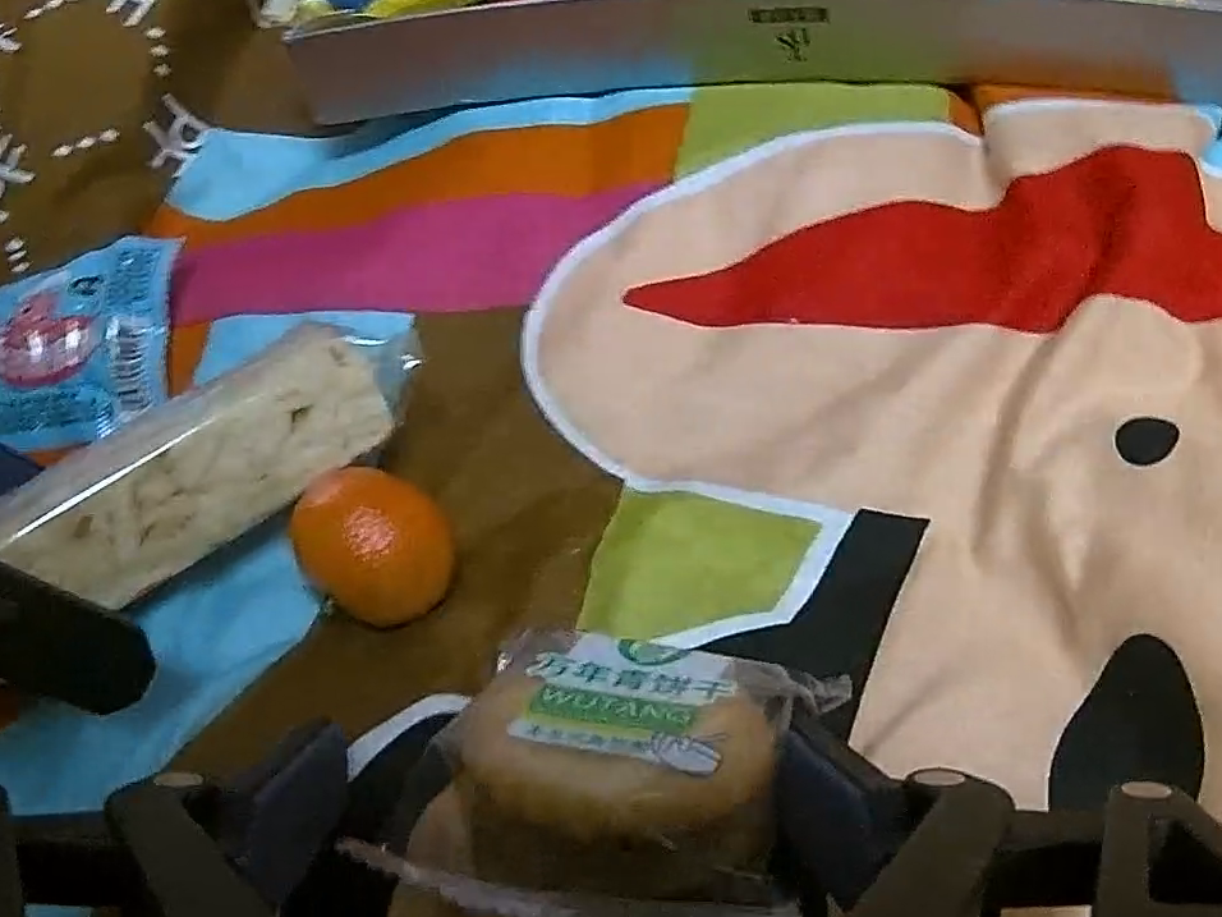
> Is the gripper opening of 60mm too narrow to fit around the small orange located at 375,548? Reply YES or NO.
NO
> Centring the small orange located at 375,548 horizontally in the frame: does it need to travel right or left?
right
